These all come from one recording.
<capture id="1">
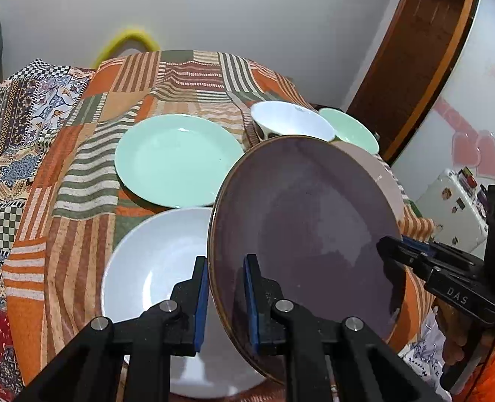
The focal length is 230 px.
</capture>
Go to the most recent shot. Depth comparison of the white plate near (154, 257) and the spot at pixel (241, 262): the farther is the white plate near (154, 257).
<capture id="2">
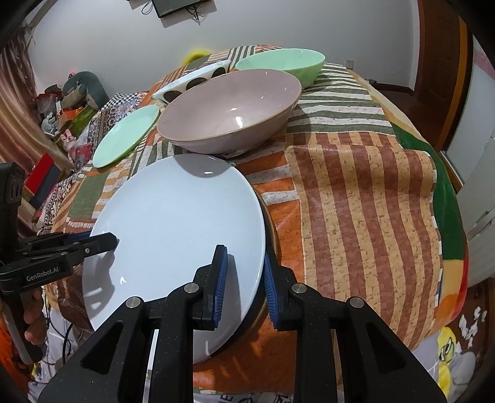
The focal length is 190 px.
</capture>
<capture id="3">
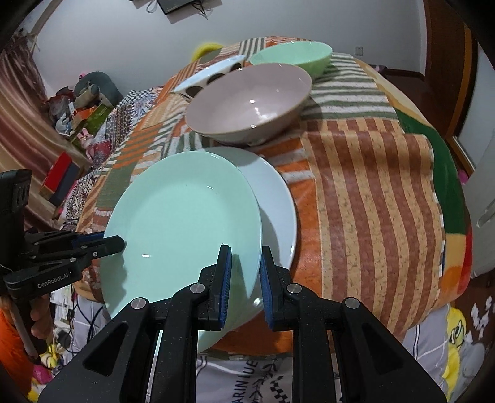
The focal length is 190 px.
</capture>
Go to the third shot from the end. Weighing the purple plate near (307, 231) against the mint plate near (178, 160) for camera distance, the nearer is the purple plate.
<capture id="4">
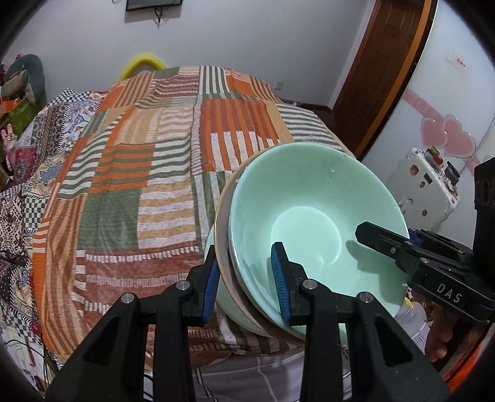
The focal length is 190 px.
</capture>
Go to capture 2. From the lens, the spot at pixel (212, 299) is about 7.4 cm away.
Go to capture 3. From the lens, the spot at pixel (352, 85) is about 20.4 cm away.
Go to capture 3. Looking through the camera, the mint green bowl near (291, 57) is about 27.3 cm away.
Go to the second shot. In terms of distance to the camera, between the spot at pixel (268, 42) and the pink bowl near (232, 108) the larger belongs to the spot at pixel (268, 42).
